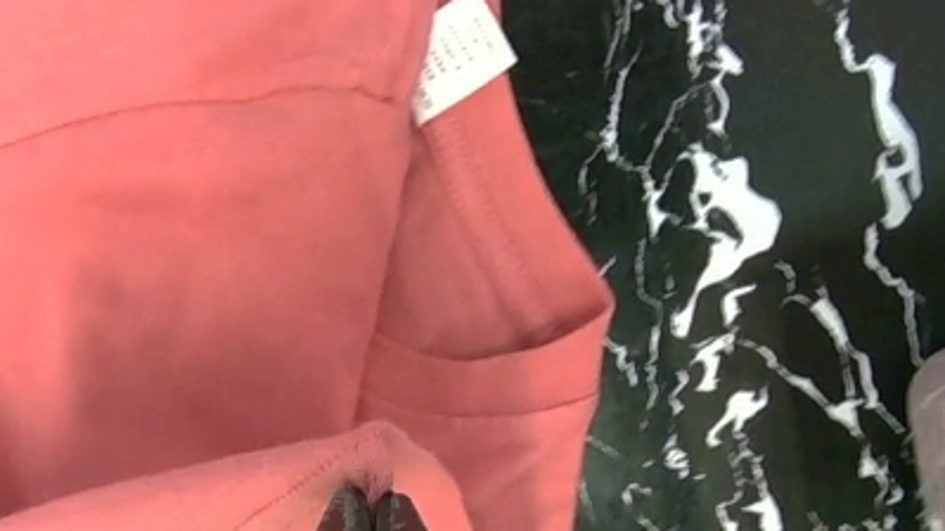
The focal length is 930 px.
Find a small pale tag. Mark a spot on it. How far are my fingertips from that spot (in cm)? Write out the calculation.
Where the fingertips would meet: pixel (372, 515), depth: about 14.9 cm
Small pale tag: pixel (472, 53), depth: about 27.2 cm
Ahead = object depth - fingertip depth = 27.2 - 14.9 = 12.3 cm
Right of the fingertips: about 2.8 cm
Down from the fingertips: about -11.9 cm
Distance = sqrt(ahead^2 + right^2 + down^2) = sqrt(12.3^2 + 2.8^2 + (-11.9)^2) = 17.3 cm
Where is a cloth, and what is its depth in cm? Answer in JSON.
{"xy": [50, 247], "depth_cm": 27.8}
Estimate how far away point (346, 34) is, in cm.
26.5
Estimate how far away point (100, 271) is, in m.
0.28
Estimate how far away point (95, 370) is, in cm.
28.4
